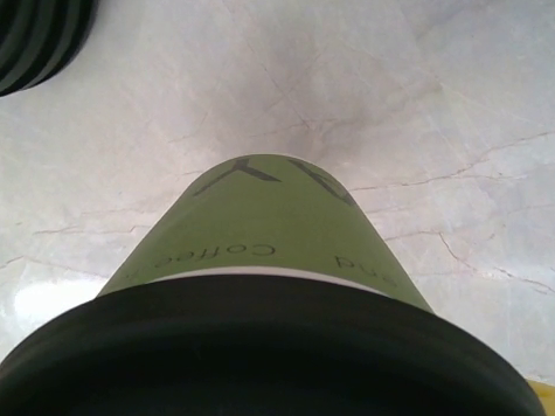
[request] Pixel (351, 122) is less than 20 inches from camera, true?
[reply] yes
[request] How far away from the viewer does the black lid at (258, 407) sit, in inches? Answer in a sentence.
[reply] I'd say 1.9 inches.
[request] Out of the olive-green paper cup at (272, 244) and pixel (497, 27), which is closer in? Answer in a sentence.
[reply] The olive-green paper cup at (272, 244) is closer to the camera.
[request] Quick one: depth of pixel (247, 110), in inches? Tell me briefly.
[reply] About 7.8 inches from the camera.
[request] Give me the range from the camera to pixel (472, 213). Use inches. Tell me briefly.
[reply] Approximately 8.4 inches.
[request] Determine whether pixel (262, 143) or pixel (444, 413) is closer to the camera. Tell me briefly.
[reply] pixel (444, 413)
